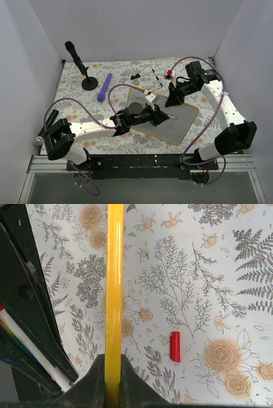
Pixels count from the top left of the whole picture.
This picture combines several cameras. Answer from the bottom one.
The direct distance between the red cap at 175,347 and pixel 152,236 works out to 16.3 centimetres.
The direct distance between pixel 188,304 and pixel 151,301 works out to 5.2 centimetres.
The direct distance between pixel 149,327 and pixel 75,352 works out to 13.1 centimetres.
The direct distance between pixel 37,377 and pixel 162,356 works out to 22.5 centimetres.
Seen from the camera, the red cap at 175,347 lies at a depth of 34.5 centimetres.
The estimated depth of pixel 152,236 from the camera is 37.4 centimetres.
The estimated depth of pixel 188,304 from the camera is 35.1 centimetres.
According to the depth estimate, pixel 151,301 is 36.7 centimetres from the camera.
